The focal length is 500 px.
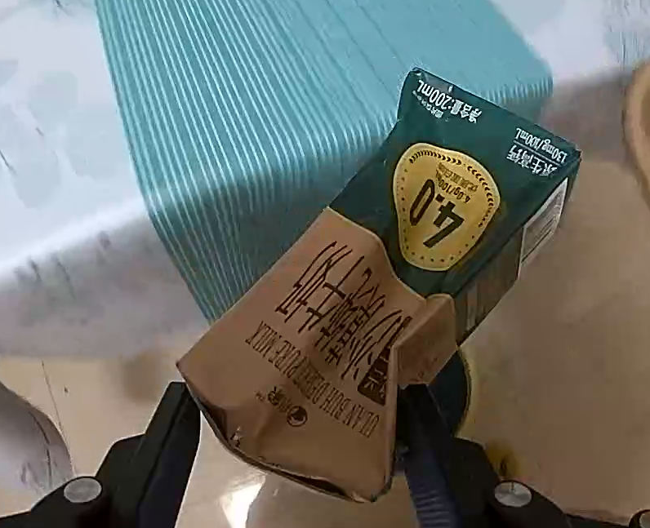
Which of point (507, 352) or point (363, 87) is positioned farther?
point (507, 352)

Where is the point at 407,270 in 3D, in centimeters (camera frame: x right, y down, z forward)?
(1.7, 0.1, 10.0)

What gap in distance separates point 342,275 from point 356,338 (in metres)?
0.013

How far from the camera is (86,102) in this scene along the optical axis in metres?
0.225

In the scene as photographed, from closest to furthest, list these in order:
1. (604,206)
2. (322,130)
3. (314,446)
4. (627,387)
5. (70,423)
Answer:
(314,446)
(322,130)
(70,423)
(627,387)
(604,206)

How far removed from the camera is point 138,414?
2.577 feet

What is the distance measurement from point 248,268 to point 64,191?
0.122 m

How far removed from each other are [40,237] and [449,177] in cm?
18.0

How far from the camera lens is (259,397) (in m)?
0.094

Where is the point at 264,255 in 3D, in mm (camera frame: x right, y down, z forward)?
(-35, -5, 288)

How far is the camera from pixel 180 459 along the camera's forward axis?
9.2 cm

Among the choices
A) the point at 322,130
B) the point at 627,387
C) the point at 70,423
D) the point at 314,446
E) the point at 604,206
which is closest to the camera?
the point at 314,446

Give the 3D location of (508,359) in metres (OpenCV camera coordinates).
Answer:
(0.341, 0.175, 0.879)

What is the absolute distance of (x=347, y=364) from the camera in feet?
0.314

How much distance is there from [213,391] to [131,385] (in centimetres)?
79.1

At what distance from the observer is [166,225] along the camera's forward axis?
0.217 meters

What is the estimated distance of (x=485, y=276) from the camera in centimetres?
10.3

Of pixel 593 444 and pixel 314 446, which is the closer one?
pixel 314 446

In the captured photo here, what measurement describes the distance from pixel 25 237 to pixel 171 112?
0.298 ft

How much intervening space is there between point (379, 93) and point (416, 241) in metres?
0.157

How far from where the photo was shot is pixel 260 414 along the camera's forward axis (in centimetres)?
9.4

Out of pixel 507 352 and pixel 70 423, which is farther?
pixel 507 352

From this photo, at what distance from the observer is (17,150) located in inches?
8.39
